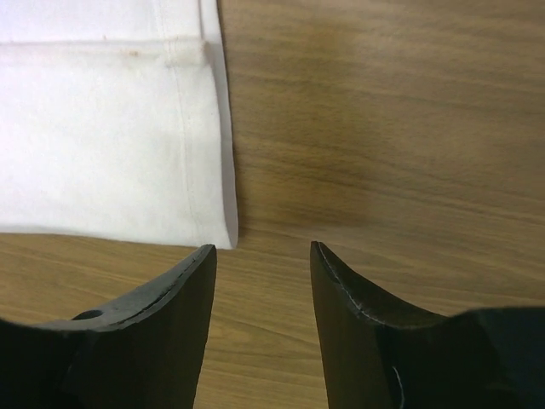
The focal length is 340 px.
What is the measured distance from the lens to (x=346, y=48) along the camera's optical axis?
0.482ft

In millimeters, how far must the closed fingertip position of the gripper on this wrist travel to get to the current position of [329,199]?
50

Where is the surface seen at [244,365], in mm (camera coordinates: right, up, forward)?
(-21, -112, 237)

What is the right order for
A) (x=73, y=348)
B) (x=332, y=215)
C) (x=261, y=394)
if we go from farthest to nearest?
1. (x=261, y=394)
2. (x=332, y=215)
3. (x=73, y=348)

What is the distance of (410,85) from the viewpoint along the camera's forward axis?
0.149 meters

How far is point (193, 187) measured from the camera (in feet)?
0.562

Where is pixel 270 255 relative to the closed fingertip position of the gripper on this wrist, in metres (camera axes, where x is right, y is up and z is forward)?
(0.003, -0.009, 0.047)

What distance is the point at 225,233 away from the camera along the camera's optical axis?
6.98 inches

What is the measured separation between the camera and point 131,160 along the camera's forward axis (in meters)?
0.175

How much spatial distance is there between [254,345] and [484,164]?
0.577ft

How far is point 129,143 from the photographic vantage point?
6.78 inches

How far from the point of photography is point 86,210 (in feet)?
0.606

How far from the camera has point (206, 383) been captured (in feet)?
0.823

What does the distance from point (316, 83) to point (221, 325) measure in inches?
6.38

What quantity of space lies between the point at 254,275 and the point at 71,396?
0.156 meters

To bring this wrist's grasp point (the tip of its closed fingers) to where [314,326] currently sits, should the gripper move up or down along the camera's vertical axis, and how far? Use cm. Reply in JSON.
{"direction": "down", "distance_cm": 5.7}

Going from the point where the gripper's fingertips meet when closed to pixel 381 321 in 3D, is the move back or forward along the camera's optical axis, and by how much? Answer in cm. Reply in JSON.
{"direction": "back", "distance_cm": 8.5}

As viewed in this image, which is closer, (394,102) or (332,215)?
(394,102)

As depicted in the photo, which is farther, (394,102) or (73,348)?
(394,102)

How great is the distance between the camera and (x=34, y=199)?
0.192 metres

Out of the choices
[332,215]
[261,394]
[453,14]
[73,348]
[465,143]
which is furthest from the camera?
[261,394]

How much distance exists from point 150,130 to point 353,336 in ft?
0.466

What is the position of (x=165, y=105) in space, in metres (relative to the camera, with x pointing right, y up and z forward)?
(-0.053, 0.049, 0.162)

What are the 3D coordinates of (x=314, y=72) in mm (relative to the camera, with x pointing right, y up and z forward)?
(18, 61, 153)

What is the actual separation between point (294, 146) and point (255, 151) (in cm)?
2.0

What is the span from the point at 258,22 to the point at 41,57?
0.353 feet

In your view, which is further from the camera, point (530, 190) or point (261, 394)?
point (261, 394)
